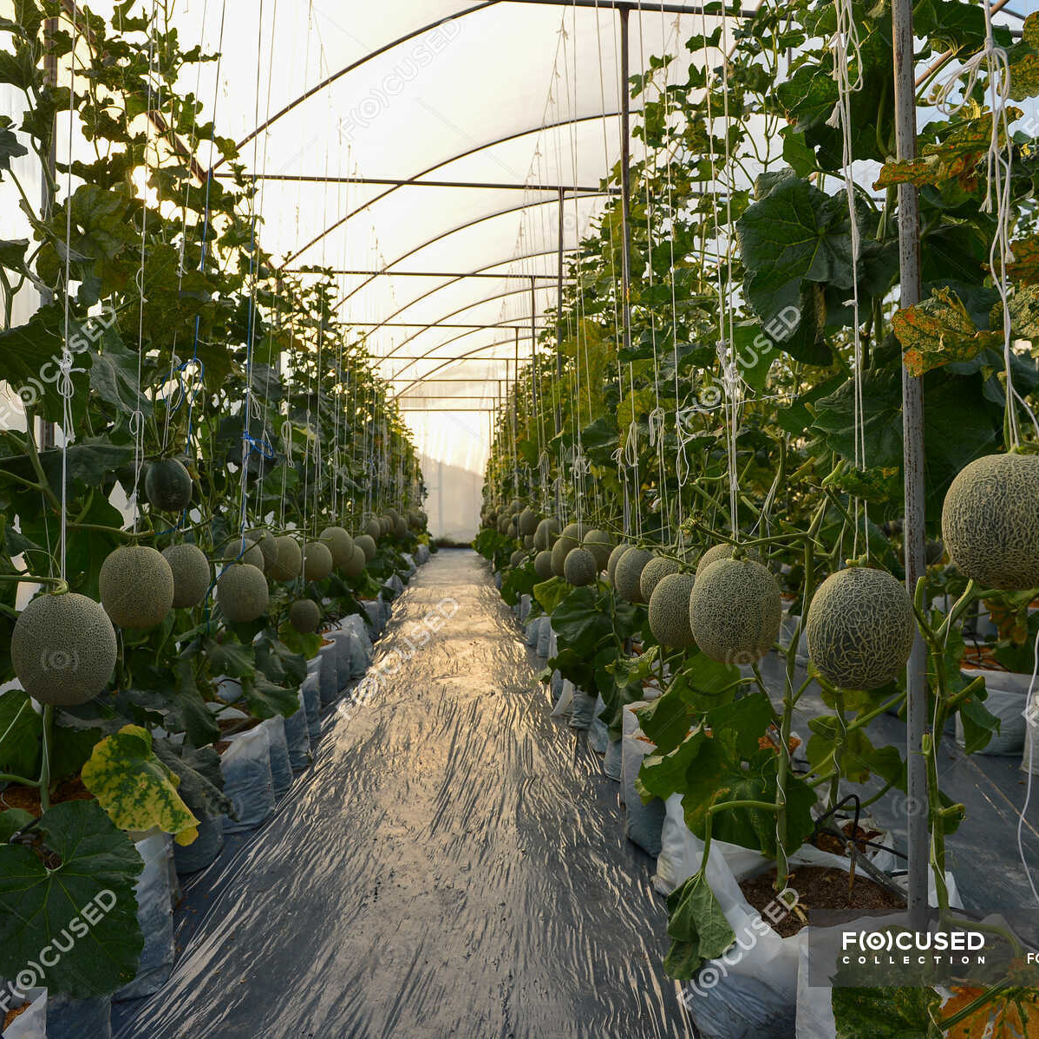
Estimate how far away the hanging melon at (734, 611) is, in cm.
192.4
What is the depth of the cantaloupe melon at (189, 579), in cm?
273.8
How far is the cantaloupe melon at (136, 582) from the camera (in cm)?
224.6
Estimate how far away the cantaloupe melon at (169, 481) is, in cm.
279.9
